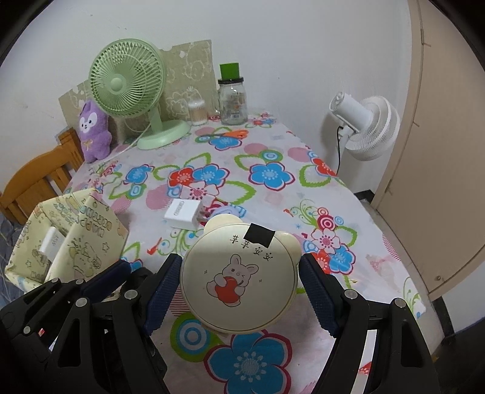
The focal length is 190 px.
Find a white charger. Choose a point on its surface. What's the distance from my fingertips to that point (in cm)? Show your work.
Where the fingertips would meet: at (242, 259), depth ≈ 12.9 cm
White charger: at (182, 214), depth ≈ 24.4 cm
Forward = object depth - fingertip depth = 24.4 - 12.9 = 11.5 cm
Right of the fingertips ≈ -8.0 cm
Down from the fingertips ≈ -2.8 cm
Total distance = √(forward² + right² + down²) = √(11.5² + (-8.0)² + (-2.8)²) = 14.3 cm
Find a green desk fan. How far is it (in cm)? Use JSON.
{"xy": [128, 73], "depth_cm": 26.8}
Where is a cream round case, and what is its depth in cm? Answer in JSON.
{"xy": [239, 274], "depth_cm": 10.8}
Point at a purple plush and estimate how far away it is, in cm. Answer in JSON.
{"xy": [95, 137], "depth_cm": 42.7}
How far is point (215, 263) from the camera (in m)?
0.11
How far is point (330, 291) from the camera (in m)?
0.07
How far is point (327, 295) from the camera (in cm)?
7.2
